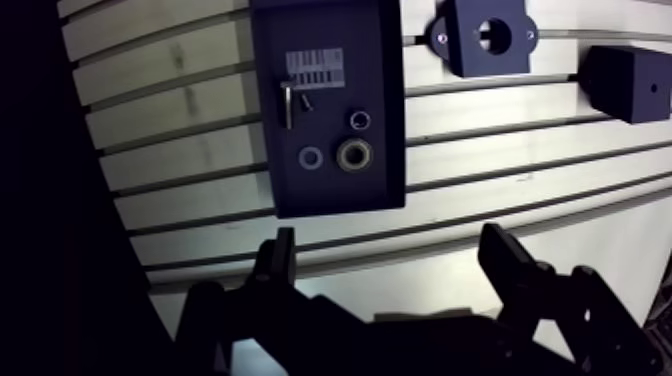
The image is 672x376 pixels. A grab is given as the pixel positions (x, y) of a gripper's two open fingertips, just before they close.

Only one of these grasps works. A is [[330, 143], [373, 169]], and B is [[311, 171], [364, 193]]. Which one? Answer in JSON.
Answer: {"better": "A", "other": "misses"}

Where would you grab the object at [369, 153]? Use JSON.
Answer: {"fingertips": [[326, 163], [382, 143]]}

